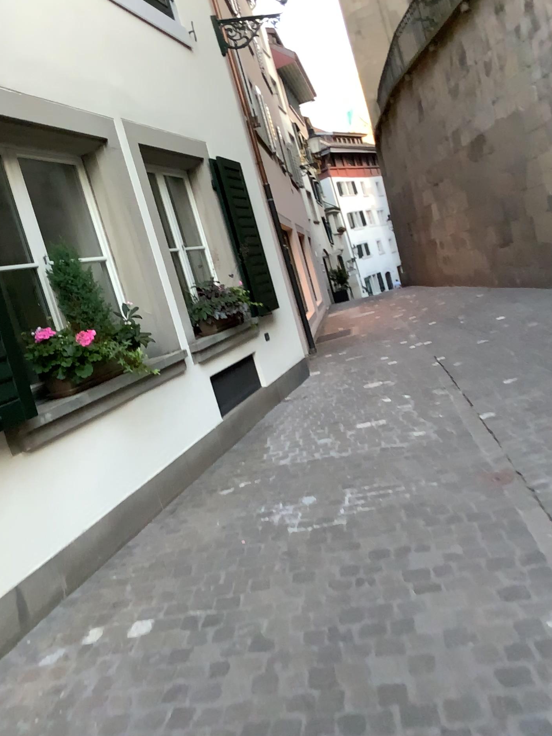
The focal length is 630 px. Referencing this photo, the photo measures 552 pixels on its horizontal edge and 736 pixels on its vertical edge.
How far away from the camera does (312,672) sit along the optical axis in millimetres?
2062

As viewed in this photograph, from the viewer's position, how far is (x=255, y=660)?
2192mm

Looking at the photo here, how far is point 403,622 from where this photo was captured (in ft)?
7.27

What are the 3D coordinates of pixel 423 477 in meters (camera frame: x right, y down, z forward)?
(0.83, 0.61, 3.52)

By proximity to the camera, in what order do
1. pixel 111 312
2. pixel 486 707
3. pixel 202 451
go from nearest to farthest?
1. pixel 486 707
2. pixel 111 312
3. pixel 202 451

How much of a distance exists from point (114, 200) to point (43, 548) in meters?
2.43

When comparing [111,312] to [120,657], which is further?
[111,312]

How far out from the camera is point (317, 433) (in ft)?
16.1

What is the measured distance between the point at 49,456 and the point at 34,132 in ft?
6.27

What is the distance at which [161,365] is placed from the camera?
4.38 meters

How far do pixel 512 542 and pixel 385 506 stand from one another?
747 millimetres

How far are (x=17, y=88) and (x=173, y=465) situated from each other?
2.40 meters

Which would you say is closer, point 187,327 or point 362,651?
point 362,651

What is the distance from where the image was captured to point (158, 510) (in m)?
3.88

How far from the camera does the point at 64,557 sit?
296 centimetres

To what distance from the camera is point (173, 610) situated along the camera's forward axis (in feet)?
8.72

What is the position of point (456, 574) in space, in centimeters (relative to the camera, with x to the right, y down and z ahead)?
(70, 80, 244)

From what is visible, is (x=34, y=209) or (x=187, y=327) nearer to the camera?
(x=34, y=209)

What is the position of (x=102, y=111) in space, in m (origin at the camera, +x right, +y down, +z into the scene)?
(-1.15, -1.71, 4.14)

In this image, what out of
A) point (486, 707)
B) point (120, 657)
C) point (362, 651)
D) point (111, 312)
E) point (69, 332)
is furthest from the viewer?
point (111, 312)

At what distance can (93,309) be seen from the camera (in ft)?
12.0

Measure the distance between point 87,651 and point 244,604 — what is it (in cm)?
64

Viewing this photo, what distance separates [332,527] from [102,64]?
348cm
